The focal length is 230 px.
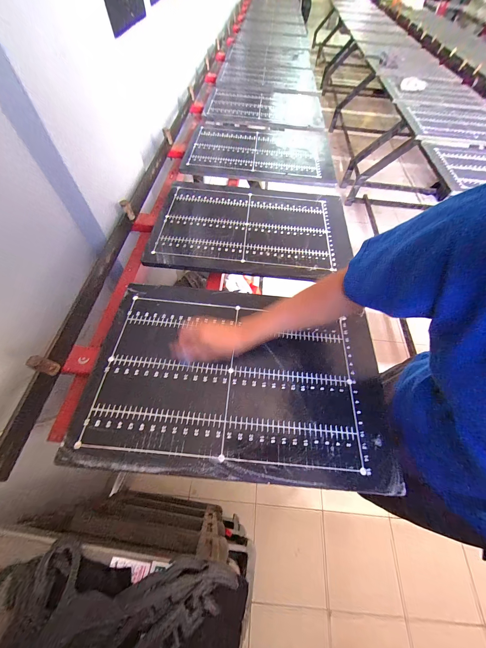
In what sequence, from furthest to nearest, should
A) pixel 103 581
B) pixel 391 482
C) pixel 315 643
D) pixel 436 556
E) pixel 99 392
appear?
pixel 436 556 > pixel 315 643 > pixel 99 392 > pixel 391 482 > pixel 103 581

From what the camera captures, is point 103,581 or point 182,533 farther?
point 182,533

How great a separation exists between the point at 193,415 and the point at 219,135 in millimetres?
1211

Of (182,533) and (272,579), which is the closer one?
(182,533)

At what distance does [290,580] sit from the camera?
102.0cm

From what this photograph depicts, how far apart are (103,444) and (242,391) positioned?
0.26 m

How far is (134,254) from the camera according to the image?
73.4cm

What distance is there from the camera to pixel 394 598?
40.26 inches

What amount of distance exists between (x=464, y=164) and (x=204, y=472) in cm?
157.6

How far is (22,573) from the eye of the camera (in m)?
0.34

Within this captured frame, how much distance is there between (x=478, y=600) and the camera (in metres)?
1.03

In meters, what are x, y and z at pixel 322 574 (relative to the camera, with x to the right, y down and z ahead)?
(0.361, 1.143, 1.055)

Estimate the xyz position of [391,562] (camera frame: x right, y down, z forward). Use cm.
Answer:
(71.0, 113.8, 110.5)

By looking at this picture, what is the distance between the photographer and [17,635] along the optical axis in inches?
12.07

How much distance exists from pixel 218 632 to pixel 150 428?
0.31 metres

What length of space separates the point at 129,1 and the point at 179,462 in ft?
4.43

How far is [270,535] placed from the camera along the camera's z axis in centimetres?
112.9

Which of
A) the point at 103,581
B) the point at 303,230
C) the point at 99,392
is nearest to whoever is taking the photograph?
the point at 103,581

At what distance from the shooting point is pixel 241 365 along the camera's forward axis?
1.608 ft

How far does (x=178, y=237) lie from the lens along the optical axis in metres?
0.69

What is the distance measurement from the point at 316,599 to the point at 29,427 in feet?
4.38

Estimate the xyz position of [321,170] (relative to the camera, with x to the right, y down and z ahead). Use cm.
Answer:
(31.9, -62.2, 93.9)

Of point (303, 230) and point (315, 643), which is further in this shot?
point (315, 643)
